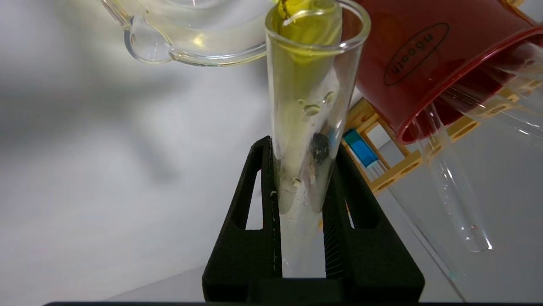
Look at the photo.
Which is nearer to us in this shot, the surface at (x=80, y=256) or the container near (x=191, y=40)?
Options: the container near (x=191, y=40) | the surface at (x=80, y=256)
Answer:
the container near (x=191, y=40)
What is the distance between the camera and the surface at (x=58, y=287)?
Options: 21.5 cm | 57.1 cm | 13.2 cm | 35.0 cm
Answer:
35.0 cm
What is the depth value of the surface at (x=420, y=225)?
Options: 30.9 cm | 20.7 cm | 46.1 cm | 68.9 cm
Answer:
46.1 cm
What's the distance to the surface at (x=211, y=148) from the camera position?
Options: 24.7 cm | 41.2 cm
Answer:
24.7 cm
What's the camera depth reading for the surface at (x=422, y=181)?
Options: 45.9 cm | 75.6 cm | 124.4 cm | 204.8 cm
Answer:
45.9 cm
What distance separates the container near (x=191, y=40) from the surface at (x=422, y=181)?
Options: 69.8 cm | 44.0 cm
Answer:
44.0 cm
